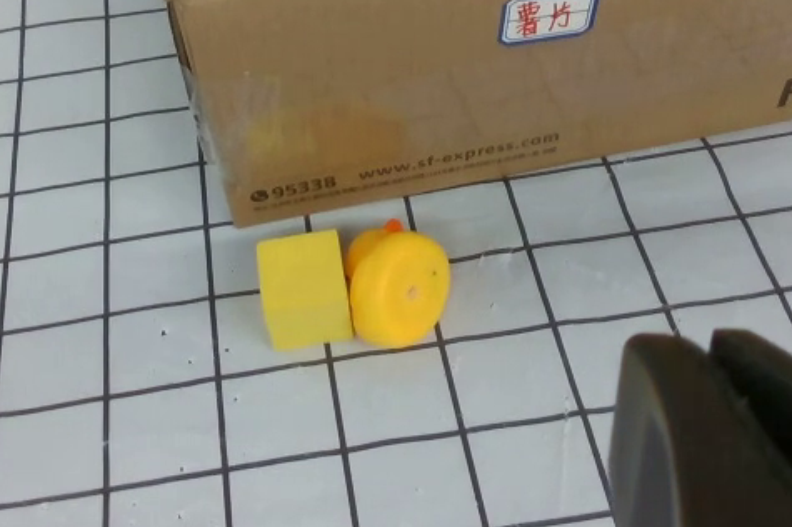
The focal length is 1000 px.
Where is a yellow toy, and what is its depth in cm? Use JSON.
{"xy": [300, 267], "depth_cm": 42.2}
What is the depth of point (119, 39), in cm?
57.9
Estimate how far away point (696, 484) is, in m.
0.081
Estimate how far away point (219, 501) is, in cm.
40.0
